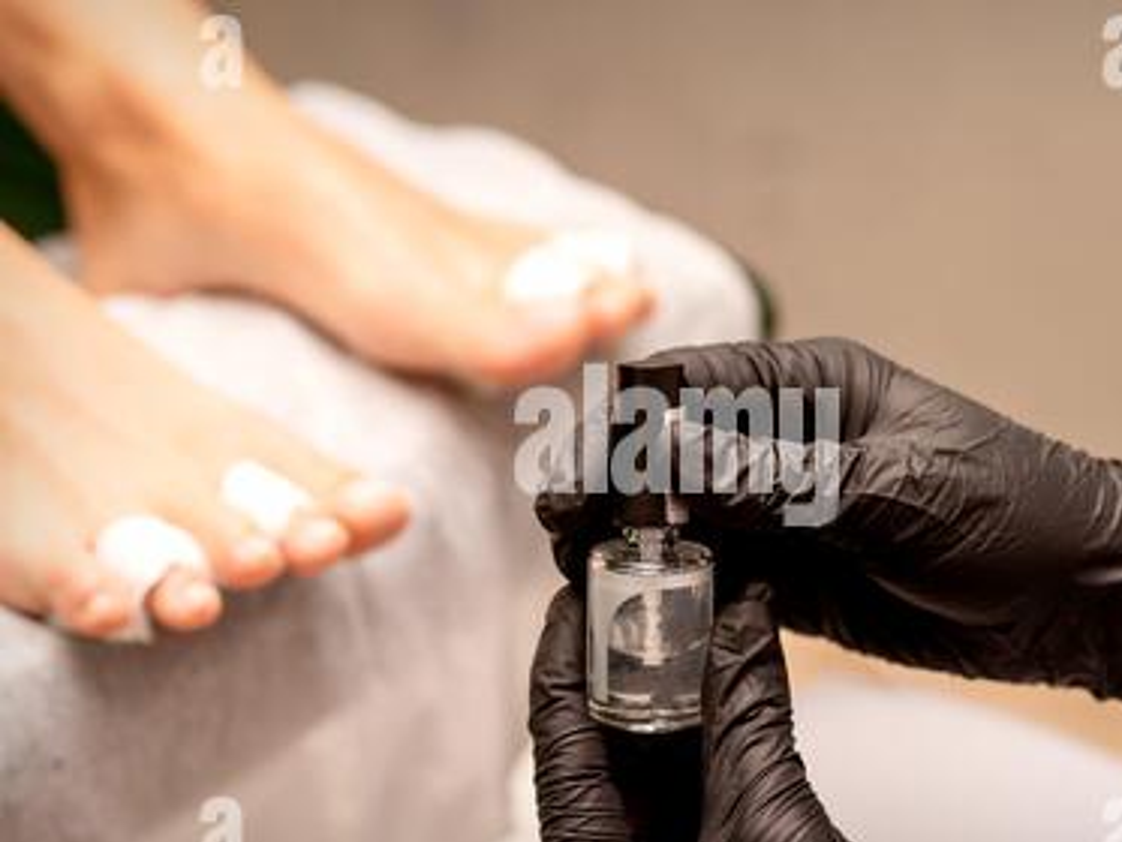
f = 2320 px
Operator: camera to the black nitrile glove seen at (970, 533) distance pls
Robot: 21.2 in
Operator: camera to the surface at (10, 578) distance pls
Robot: 22.9 in
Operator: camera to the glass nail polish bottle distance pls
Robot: 19.0 in
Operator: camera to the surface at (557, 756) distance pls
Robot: 20.0 in
